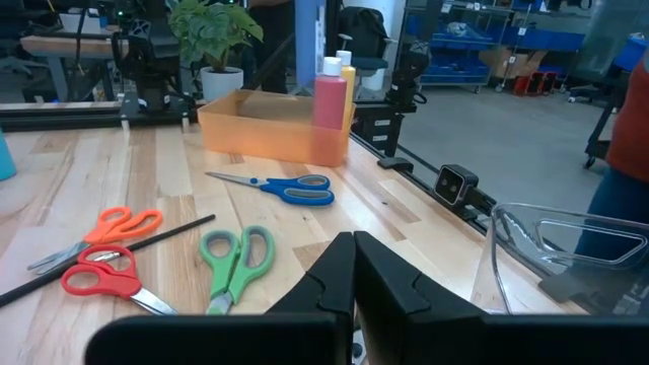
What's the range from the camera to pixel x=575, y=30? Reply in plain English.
The depth is 426.4 cm.
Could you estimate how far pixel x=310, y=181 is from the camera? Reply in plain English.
Around 48.0 cm.
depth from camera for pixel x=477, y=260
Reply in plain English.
Approximately 36.5 cm.
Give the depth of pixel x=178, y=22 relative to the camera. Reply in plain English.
About 65.8 cm from the camera.
